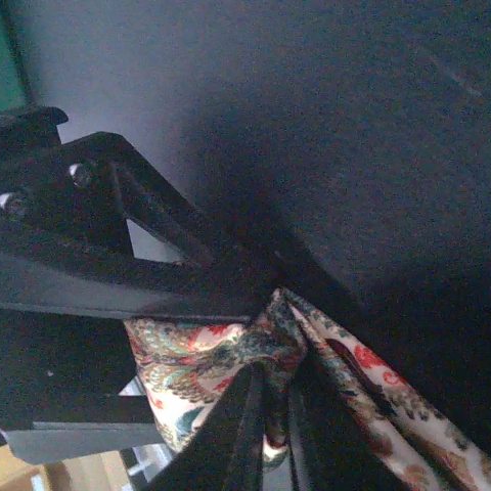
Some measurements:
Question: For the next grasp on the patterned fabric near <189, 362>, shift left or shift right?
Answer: left

